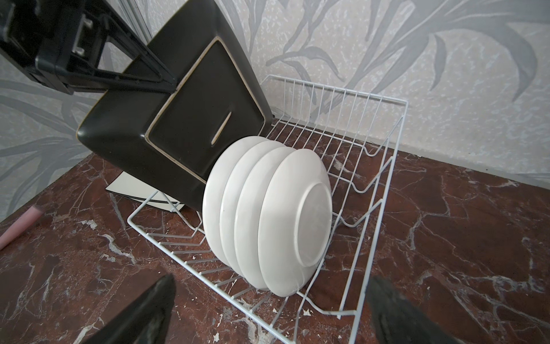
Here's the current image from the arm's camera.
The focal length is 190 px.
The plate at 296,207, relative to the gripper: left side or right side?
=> Right.
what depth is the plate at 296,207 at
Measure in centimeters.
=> About 23cm.
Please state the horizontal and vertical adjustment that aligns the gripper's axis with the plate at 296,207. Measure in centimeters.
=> Right by 4cm, down by 5cm.
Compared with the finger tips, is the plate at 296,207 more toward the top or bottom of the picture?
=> Top.
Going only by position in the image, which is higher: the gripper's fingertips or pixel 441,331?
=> The gripper's fingertips.
